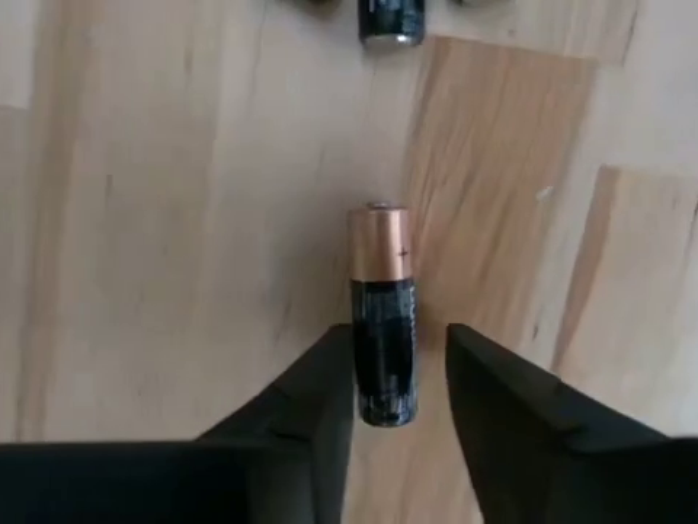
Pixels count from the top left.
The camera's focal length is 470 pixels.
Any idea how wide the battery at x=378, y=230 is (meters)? 0.014 meters
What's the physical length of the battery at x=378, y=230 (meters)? 0.048 meters
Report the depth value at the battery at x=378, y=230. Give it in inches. 3.9 inches
